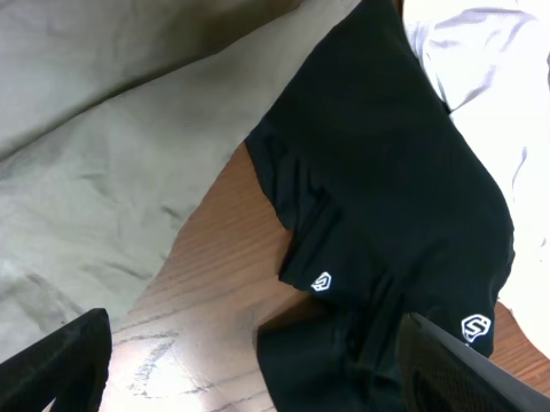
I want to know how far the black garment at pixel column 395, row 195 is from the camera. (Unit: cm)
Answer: Approximately 26.4 cm.
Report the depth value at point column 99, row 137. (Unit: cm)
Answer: About 27.9 cm from the camera.
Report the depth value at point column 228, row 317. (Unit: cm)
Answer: Depth: 30.4 cm.
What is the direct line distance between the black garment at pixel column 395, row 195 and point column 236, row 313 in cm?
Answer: It's about 15.6 cm.
